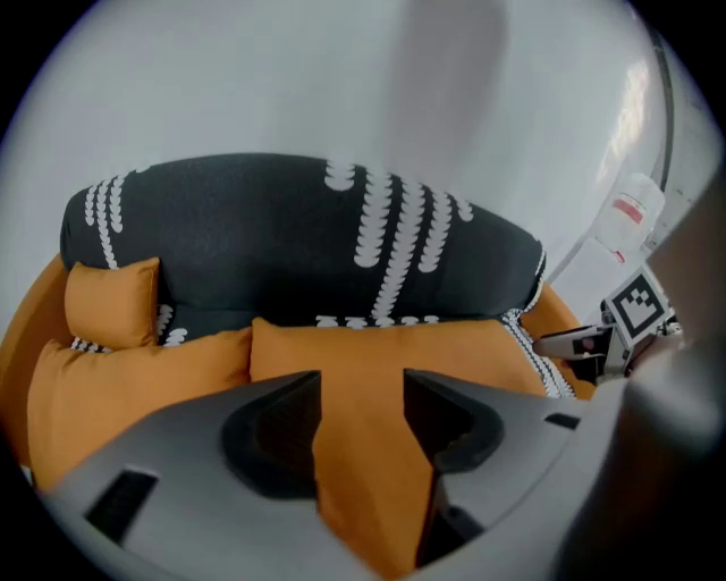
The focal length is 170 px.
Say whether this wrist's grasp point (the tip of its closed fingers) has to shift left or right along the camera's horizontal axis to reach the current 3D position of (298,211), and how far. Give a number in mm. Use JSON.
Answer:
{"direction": "left", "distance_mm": 103}

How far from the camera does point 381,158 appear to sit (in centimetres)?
24.4

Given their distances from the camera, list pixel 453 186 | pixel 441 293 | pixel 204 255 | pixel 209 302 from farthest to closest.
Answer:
pixel 441 293 → pixel 453 186 → pixel 209 302 → pixel 204 255

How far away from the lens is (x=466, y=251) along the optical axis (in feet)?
1.06

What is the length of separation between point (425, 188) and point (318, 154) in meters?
0.19

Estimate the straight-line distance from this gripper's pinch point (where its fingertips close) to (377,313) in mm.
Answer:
255

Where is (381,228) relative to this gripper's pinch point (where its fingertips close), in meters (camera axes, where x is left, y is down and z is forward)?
(-0.022, -0.153, 0.160)

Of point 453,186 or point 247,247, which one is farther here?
point 453,186

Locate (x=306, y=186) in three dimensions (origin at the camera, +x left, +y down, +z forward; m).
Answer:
(0.082, -0.151, 0.221)

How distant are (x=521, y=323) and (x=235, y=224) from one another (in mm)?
821

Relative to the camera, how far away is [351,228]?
26.1 cm

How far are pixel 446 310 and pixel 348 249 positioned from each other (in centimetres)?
29.0

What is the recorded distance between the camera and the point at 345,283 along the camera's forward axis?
306 millimetres

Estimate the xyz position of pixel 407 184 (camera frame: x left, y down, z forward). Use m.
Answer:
(-0.075, -0.180, 0.260)

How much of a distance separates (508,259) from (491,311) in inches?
6.89

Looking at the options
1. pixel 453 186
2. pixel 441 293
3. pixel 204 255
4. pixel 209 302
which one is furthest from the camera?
pixel 441 293

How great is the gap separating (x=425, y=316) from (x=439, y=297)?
0.06 m

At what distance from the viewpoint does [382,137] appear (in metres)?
0.22

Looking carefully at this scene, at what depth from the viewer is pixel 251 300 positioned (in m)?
0.28

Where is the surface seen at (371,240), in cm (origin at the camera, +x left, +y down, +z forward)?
(-1.3, -8.2, 27.5)

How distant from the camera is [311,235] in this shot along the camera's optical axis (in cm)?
25.2

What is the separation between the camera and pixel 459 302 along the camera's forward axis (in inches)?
15.68

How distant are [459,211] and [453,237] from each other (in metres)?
0.05

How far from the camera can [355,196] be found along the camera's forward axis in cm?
24.2

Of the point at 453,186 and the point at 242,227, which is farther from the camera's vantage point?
the point at 453,186
